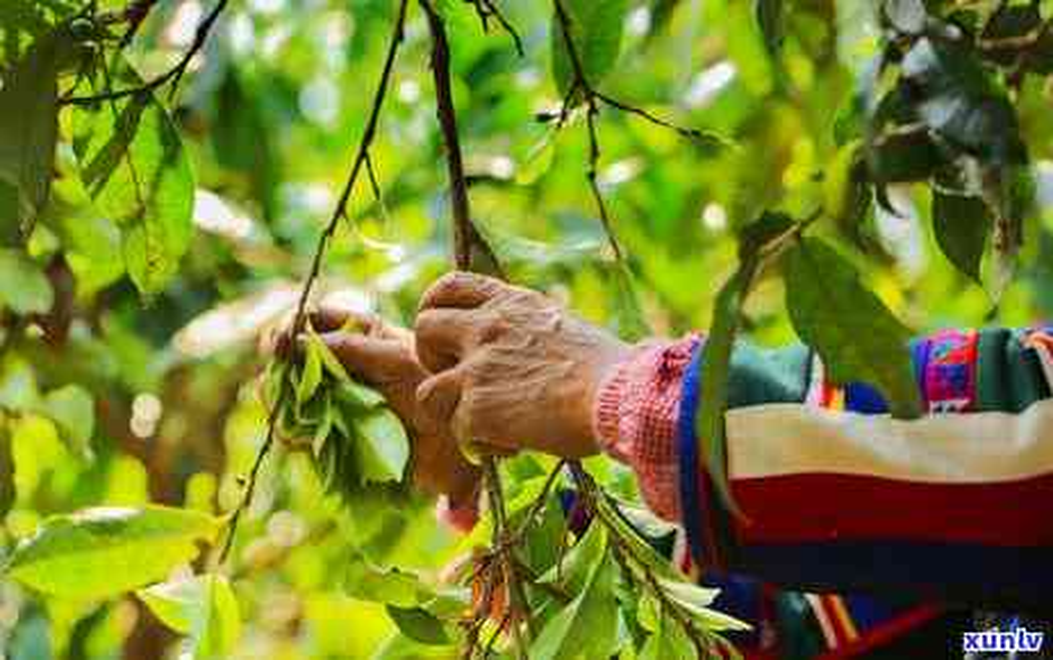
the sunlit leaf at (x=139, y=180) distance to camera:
1.79 metres
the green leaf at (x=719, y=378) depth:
1.44 metres
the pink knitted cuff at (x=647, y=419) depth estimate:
1.72 metres
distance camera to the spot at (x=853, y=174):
1.43 metres
